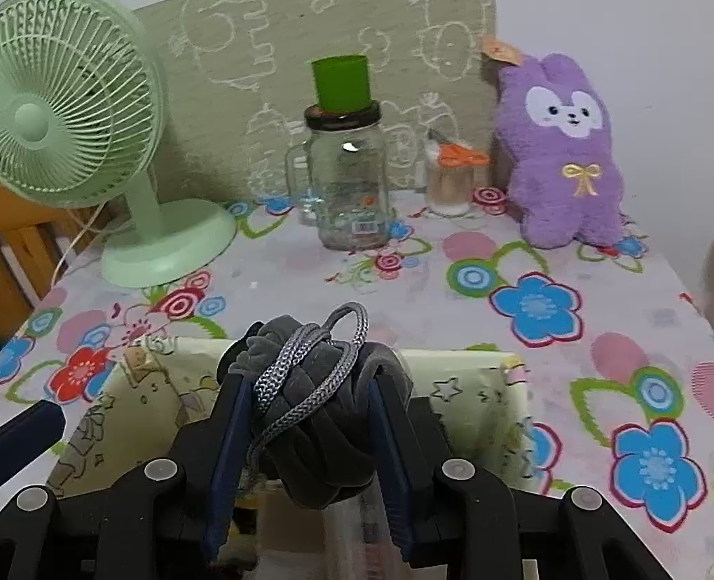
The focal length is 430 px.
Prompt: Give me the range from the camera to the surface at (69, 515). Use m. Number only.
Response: 0.061

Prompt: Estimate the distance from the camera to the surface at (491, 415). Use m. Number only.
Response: 0.186

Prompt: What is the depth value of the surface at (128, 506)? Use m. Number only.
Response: 0.062

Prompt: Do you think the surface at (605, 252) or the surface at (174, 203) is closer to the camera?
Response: surface at (605, 252)

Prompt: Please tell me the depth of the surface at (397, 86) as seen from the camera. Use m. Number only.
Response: 0.464

